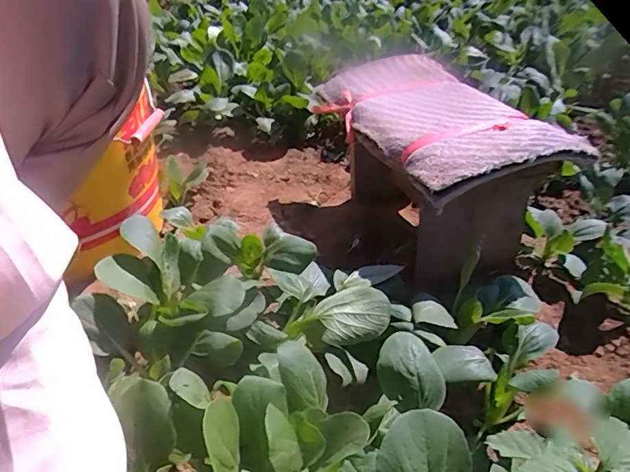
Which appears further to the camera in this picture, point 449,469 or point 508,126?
point 508,126

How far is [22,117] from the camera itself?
0.292 metres

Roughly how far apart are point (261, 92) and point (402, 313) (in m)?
0.585

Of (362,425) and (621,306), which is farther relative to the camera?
(621,306)

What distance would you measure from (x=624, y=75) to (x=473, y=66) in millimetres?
428

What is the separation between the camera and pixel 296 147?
3.041ft

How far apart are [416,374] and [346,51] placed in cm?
102.1

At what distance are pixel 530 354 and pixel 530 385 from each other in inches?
2.19

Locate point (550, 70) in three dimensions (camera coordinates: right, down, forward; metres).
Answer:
(0.545, -0.383, 1.110)

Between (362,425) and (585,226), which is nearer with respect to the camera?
(362,425)

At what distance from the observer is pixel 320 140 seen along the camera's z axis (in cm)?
94.0

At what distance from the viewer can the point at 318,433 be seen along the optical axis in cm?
32.7

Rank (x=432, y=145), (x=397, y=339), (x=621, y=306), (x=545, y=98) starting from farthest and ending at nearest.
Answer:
(x=545, y=98), (x=621, y=306), (x=432, y=145), (x=397, y=339)

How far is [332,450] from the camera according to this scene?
0.322 meters

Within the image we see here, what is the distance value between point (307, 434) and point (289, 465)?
1.45 inches

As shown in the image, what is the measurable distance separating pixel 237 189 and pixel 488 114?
40.4 centimetres

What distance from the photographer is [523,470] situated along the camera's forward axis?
286 mm

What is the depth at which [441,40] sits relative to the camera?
118.7 cm

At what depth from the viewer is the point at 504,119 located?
569 mm

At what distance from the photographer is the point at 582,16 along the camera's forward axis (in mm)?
1628

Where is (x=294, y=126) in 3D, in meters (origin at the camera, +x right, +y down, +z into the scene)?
(-0.039, -0.213, 0.935)

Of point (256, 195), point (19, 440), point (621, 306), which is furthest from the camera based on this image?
point (256, 195)

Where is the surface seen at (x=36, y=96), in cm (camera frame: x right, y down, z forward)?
(-16.7, -8.4, 28.8)
